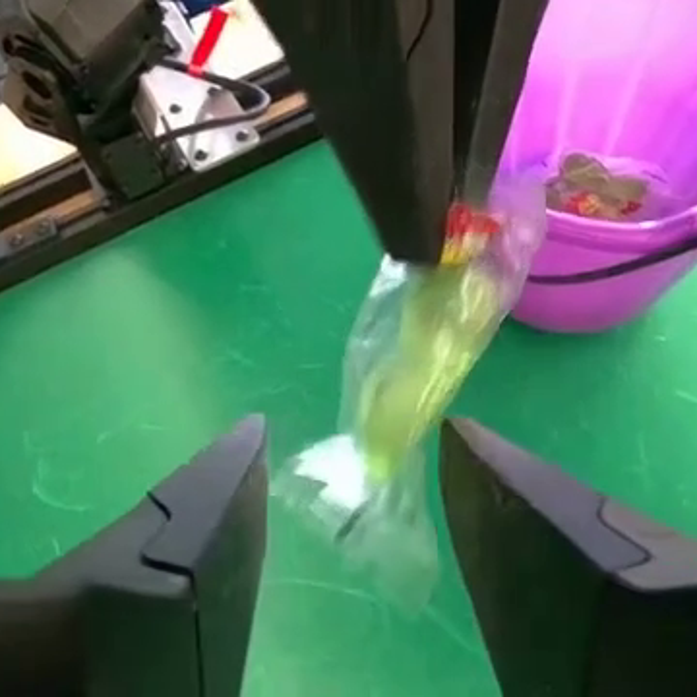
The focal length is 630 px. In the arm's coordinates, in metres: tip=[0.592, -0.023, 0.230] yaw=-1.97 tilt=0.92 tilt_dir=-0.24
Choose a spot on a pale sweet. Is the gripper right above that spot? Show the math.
Pale sweet: pixel (421, 368)
Where the gripper would land: (425, 623)
Gap right in the picture ≈ 0.010 m
Gap up in the picture ≈ 0.015 m
Picture right, in the arm's axes = (cos(yaw), sin(yaw)) = (cos(-1.97), sin(-1.97)) = (-0.389, -0.921)
Picture up, in the arm's axes = (-sin(yaw), cos(yaw)) = (0.921, -0.389)
Move = gap right × picture right + gap up × picture up = 0.010 × (-0.389, -0.921) + 0.015 × (0.921, -0.389) = (0.010, -0.015) m
New position = tip + move = (0.592, -0.023) + (0.010, -0.015) = (0.602, -0.038) m
Distance to move = √(0.010² + (-0.015)²) = 0.018 m
Lined up (within 0.02 m)? 0.018 < 0.02, so yes
